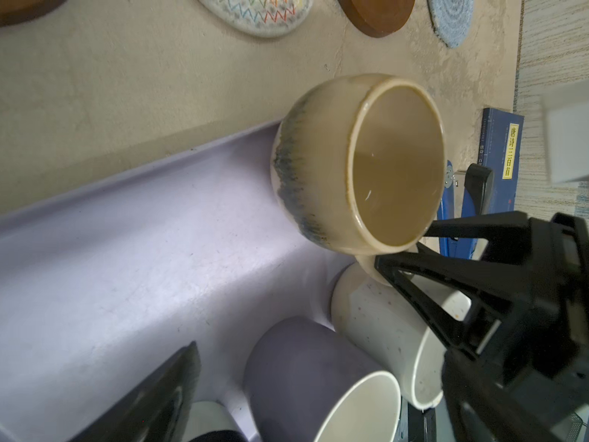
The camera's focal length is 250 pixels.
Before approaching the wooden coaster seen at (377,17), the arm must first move 1.8 in right and 5.3 in up.
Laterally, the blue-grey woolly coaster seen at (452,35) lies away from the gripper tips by 6.1 in right.
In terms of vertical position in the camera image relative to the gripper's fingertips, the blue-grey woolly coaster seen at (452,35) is further up.
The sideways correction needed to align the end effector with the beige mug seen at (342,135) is 0.3 in right.
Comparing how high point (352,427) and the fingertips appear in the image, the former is lower.
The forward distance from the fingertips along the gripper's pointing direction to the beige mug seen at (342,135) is 1.9 in.
